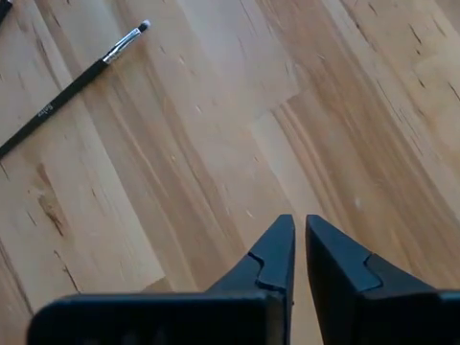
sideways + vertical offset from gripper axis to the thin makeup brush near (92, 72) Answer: Left: 5.1 inches / up: 1.8 inches.
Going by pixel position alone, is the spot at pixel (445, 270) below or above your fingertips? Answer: Below.
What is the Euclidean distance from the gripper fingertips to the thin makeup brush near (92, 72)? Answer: 7.1 inches.
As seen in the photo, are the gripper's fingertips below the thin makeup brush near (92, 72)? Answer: Yes.
